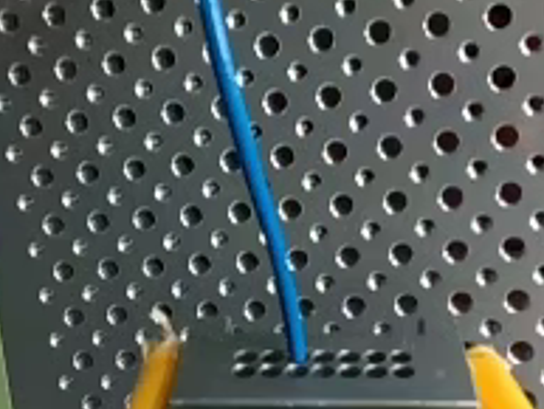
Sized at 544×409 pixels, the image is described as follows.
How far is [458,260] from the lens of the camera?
0.305m

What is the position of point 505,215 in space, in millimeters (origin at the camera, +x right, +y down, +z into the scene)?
(82, 4, 295)

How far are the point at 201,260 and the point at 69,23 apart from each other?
102 mm

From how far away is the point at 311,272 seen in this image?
0.321m

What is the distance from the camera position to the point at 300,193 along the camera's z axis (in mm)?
315

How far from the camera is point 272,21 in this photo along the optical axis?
11.89 inches

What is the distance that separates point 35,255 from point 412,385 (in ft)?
0.875

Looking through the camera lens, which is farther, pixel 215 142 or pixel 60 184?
pixel 60 184

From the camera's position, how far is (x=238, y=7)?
0.997 ft

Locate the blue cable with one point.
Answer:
(238,102)

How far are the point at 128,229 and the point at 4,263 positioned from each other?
0.197 ft

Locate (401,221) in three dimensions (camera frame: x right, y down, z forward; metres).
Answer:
(0.047, 0.006, 0.307)

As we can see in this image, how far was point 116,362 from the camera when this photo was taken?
35.6cm

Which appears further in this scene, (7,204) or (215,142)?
(7,204)

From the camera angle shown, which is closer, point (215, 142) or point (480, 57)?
point (480, 57)

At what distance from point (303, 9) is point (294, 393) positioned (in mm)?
206

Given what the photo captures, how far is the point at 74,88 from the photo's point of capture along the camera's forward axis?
0.329 meters

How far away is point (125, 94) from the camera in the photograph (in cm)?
32.4
